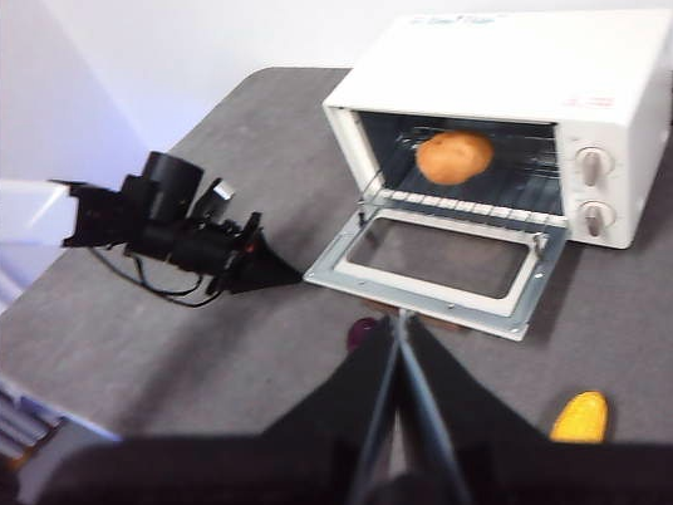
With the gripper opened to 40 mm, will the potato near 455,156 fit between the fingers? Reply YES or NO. NO
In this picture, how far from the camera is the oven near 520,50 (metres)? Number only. 0.642
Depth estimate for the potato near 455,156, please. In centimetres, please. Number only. 66.1
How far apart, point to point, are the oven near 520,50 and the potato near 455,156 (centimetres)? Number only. 13.9
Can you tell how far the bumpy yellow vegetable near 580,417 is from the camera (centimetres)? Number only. 50.7
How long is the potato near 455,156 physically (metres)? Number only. 0.092
